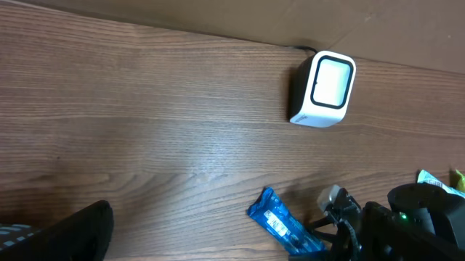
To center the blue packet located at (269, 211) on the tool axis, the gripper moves 6 cm right and 23 cm down.
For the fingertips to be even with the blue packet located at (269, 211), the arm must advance 23 cm.
